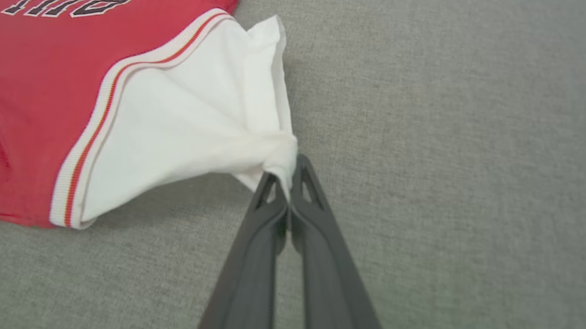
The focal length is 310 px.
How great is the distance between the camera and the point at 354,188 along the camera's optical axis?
0.151 metres

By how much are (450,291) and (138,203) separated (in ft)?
0.478

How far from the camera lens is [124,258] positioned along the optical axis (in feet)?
0.443

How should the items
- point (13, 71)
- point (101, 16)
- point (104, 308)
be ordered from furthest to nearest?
point (101, 16) → point (13, 71) → point (104, 308)

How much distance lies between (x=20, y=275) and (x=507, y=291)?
0.699 ft

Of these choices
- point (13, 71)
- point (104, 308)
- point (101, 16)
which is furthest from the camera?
point (101, 16)

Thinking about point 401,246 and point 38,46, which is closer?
point 401,246

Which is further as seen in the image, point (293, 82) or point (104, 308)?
point (293, 82)

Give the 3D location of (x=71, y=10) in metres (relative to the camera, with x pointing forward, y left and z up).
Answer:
(0.211, 0.164, 0.114)

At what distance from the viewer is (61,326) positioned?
0.405 ft

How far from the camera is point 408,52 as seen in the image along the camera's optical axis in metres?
0.202

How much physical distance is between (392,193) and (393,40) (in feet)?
0.385

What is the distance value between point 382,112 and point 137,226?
0.140 meters

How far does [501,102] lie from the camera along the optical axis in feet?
0.596

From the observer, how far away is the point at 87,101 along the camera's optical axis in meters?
0.161

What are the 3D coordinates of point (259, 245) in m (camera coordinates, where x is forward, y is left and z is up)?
(0.073, 0.008, -0.019)

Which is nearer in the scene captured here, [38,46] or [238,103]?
[238,103]

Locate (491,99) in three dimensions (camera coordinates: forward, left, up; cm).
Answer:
(18.3, -12.0, 4.0)

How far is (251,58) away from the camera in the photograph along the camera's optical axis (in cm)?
16.3

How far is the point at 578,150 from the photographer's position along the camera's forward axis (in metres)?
0.166

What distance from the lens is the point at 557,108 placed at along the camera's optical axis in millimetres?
182

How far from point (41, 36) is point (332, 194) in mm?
219

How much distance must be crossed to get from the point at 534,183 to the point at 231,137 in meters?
0.153
